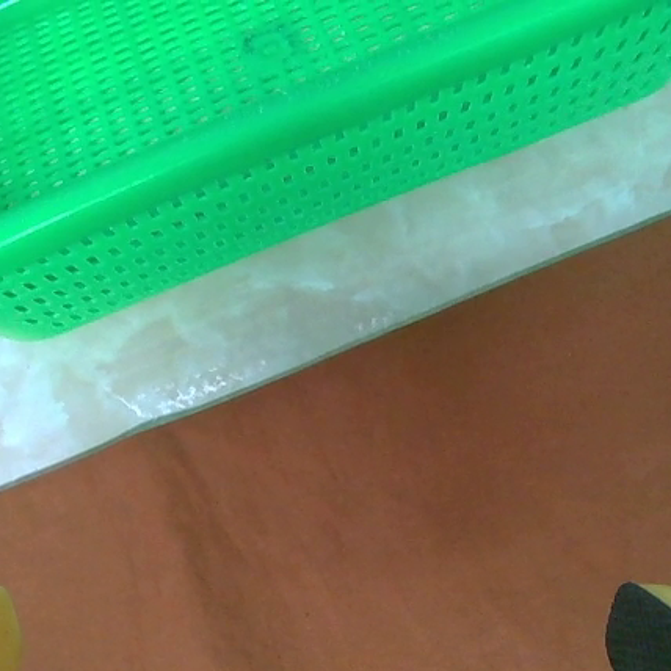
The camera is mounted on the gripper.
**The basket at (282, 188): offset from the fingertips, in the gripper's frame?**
1.0cm left, then 4.3cm up, then 13.1cm forward

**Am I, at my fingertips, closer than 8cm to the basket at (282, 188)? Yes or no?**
no

